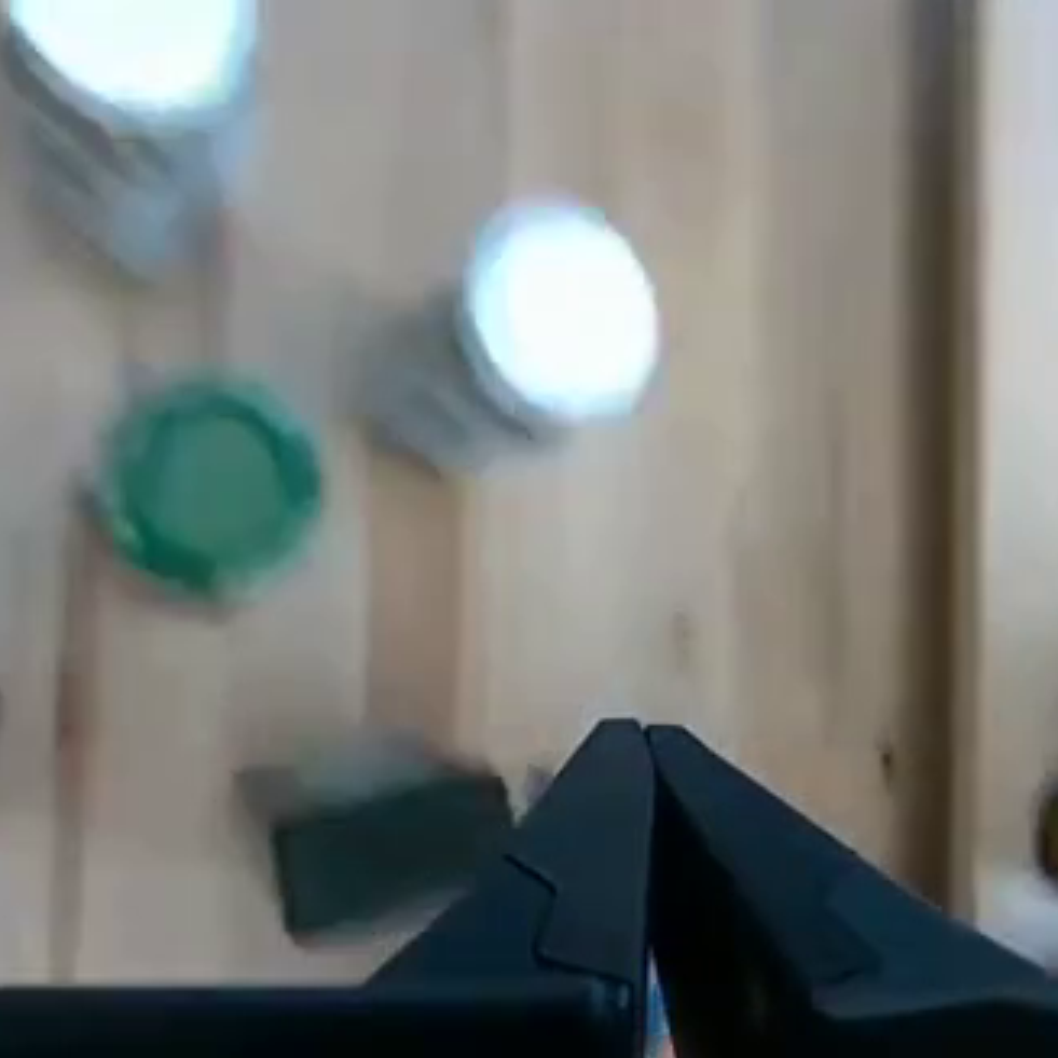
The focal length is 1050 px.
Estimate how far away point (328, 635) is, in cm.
32.3
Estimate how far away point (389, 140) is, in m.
0.332
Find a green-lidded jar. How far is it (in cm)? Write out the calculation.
Pixel: (208, 473)
Endpoints: (114, 424), (303, 542)
Size in the image = √((303 − 114)² + (542 − 424)²) = 223 px
Physical size ≈ 4.2 cm
Depth = focal length × physical size ÷ size in the image = 1050 × 4.2 ÷ 223 = 19.8 cm
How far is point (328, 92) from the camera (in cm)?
32.5
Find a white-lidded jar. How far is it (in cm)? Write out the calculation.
Pixel: (516, 367)
Endpoints: (450, 294), (607, 420)
Size in the image = √((607 − 450)² + (420 − 294)²) = 201 px
Physical size ≈ 4.5 cm
Depth = focal length × physical size ÷ size in the image = 1050 × 4.5 ÷ 201 = 23.5 cm
